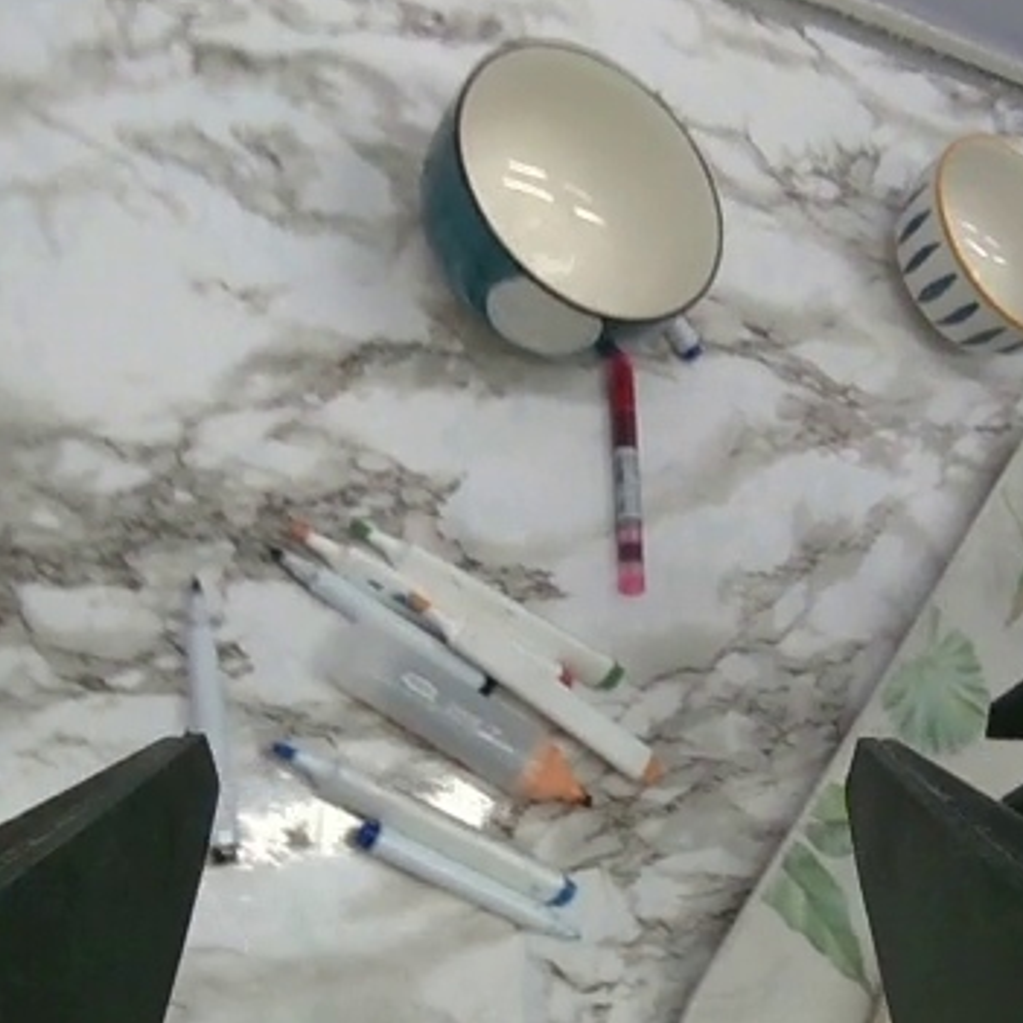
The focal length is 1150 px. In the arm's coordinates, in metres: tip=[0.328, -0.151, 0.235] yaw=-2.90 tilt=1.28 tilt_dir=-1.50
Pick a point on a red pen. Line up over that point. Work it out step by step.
Red pen: pixel (625, 470)
Spot straight below the gripper: (176, 924)
Error right in the image ≈ 0.147 m
Error up in the image ≈ 0.181 m
Image right, in the arm's axes = (cos(yaw), sin(yaw)) = (cos(-2.90), sin(-2.90)) = (-0.971, -0.239)
Image up, in the arm's axes = (-sin(yaw), cos(yaw)) = (0.239, -0.971)
Move = error right × image right + error up × image up = 0.147 × (-0.971, -0.239) + 0.181 × (0.239, -0.971) = (-0.099, -0.211) m
New position = tip + move = (0.328, -0.151) + (-0.099, -0.211) = (0.229, -0.362) m
Distance to move = √((-0.099)² + (-0.211)²) = 0.233 m
Lined up before moving (within 0.02 m)? 0.233 ≥ 0.02, so no
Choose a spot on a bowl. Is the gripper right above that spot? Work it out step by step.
Bowl: pixel (566, 193)
Spot straight below the gripper: (176, 924)
Error right in the image ≈ 0.107 m
Error up in the image ≈ 0.284 m
Image right, in the arm's axes = (cos(yaw), sin(yaw)) = (cos(-2.90), sin(-2.90)) = (-0.971, -0.239)
Image up, in the arm's axes = (-sin(yaw), cos(yaw)) = (0.239, -0.971)
Move = error right × image right + error up × image up = 0.107 × (-0.971, -0.239) + 0.284 × (0.239, -0.971) = (-0.036, -0.301) m
New position = tip + move = (0.328, -0.151) + (-0.036, -0.301) = (0.292, -0.452) m
Distance to move = √((-0.036)² + (-0.301)²) = 0.303 m
Lined up (within 0.02 m)? 0.303 ≥ 0.02, so no
